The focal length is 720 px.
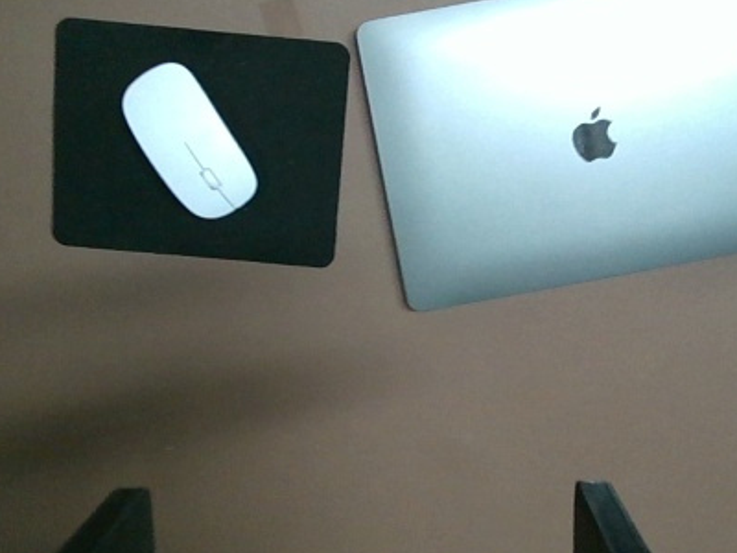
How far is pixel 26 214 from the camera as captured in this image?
52.9 cm

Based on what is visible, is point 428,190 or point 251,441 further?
point 251,441

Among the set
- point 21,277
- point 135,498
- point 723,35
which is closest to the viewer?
point 135,498

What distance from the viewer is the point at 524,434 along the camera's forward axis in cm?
55.4

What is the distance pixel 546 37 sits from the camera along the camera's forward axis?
0.483m

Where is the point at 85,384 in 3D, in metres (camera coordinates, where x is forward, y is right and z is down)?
(0.556, -0.212, 0.080)

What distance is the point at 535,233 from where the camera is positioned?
0.512 m

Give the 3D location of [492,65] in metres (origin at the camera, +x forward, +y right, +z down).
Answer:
(0.488, 0.087, -0.148)

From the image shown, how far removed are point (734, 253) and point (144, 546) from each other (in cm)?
48.7

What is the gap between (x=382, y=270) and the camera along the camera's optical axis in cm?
52.9

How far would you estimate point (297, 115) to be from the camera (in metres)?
0.506

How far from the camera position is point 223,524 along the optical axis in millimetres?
578

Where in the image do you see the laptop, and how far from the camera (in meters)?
(592, 150), 0.498 meters

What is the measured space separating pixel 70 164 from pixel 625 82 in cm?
40.0

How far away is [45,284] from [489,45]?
367 mm

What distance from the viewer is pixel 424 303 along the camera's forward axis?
0.528 m

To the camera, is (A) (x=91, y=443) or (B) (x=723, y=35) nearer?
(B) (x=723, y=35)

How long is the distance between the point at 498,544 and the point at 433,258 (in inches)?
9.43
